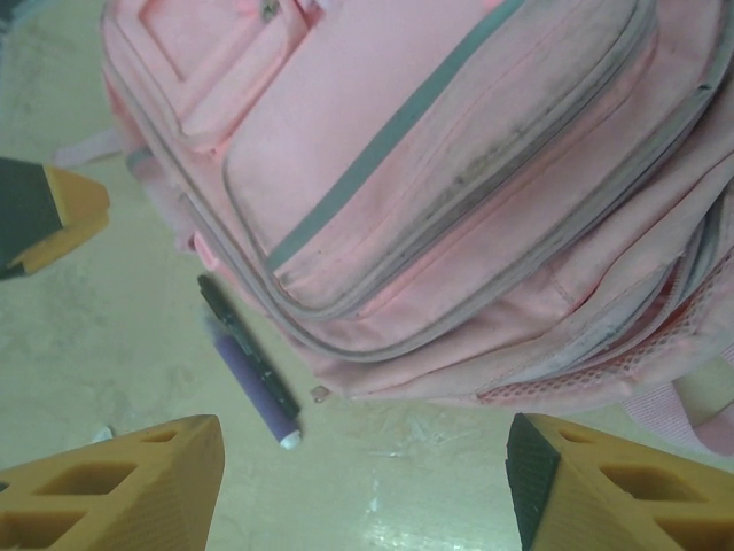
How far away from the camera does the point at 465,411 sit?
256mm

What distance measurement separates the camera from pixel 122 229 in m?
0.437

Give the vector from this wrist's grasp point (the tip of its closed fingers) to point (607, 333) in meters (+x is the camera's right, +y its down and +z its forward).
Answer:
(0.083, -0.015, 0.064)

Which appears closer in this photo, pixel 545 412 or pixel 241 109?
pixel 545 412

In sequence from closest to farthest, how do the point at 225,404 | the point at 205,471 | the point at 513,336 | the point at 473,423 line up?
the point at 205,471, the point at 513,336, the point at 473,423, the point at 225,404

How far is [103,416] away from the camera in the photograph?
16.73 inches

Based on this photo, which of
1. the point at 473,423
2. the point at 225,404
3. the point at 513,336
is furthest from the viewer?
the point at 225,404

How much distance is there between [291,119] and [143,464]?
0.212 meters

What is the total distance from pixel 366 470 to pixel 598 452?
233mm

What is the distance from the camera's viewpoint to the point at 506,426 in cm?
24.4

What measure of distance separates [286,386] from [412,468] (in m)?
0.107

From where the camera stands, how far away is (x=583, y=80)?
0.165m

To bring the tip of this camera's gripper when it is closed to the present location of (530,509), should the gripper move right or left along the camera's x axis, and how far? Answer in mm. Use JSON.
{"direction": "right", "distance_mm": 30}

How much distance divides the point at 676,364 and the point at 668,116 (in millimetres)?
89

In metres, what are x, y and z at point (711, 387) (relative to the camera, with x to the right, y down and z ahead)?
(0.152, 0.050, 0.197)

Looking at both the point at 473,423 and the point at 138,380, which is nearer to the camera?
the point at 473,423

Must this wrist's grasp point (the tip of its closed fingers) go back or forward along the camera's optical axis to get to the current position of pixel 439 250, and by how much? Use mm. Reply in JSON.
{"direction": "forward", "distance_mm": 103}

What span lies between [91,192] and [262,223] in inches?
3.70

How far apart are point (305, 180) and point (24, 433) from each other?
19.21 inches

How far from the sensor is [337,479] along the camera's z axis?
29.3 cm

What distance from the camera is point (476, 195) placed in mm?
188

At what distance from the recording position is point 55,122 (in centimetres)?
51.3

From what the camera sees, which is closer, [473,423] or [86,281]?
[473,423]

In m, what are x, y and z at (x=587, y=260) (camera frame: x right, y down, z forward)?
(0.082, -0.005, 0.168)

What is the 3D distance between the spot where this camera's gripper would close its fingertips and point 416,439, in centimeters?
18.8

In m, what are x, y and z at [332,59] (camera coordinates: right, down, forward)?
(-0.020, -0.116, 0.241)

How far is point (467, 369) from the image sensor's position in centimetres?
19.0
